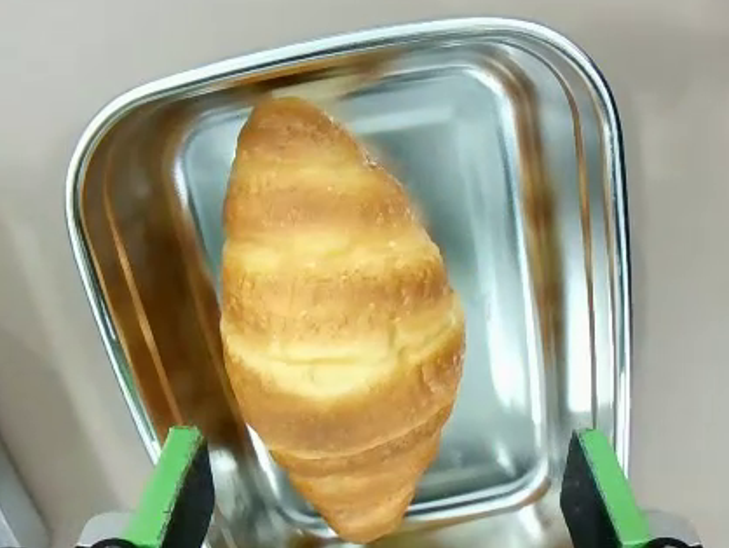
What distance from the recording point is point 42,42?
169 millimetres

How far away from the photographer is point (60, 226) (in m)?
0.190

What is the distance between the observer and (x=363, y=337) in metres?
0.152

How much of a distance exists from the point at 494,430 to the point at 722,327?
0.309ft

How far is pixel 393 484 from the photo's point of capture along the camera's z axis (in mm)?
182

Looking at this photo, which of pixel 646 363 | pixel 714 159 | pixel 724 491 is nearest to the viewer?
pixel 714 159

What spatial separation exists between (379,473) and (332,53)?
0.116 metres

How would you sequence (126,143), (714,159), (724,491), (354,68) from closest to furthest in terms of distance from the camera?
(126,143) < (354,68) < (714,159) < (724,491)

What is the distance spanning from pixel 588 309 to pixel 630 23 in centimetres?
8.9

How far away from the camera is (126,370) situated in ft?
0.487

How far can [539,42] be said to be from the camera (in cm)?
12.5

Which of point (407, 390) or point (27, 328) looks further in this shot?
point (27, 328)

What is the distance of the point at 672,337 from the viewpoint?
0.208m

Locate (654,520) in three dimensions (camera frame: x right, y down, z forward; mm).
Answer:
(50, 43, 95)

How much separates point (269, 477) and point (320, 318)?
9.6 centimetres

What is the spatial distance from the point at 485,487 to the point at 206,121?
0.161m

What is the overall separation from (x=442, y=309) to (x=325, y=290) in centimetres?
3.4

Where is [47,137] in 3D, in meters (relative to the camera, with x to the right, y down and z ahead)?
(-0.101, -0.043, 0.180)

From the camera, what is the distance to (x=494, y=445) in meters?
0.220

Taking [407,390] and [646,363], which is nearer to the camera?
[407,390]

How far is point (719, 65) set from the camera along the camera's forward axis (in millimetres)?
174

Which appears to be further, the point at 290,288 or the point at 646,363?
the point at 646,363

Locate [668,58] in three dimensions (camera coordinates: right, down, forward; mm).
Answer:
(95, -68, 174)
